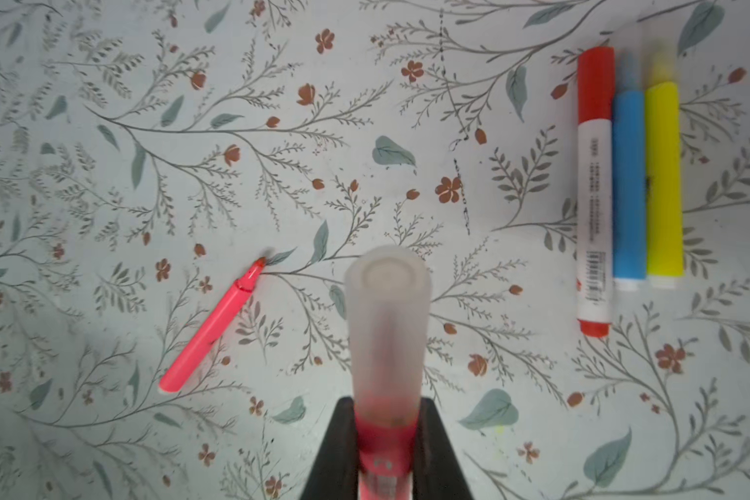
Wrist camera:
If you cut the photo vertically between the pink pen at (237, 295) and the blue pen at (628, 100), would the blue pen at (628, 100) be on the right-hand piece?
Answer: Yes
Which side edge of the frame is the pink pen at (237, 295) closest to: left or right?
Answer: Left
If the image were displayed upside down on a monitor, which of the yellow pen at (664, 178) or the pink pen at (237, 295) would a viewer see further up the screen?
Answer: The pink pen
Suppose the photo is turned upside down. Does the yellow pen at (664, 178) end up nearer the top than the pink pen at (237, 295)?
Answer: No
